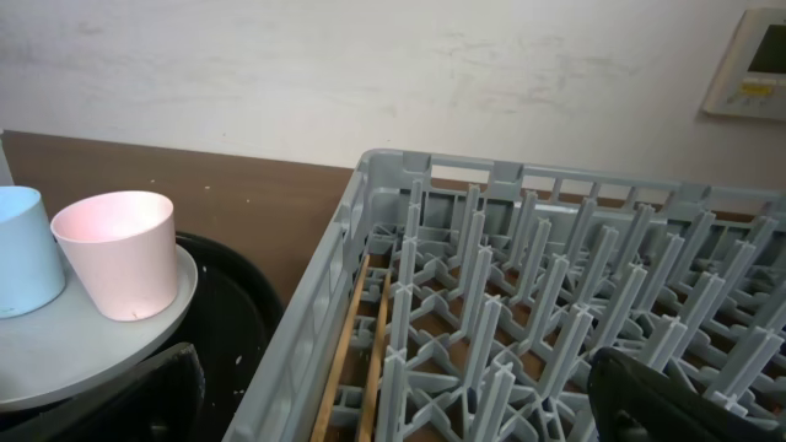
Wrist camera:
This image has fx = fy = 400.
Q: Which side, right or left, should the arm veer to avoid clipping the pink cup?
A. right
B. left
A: A
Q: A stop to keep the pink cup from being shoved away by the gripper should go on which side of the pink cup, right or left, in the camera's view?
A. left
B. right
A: A
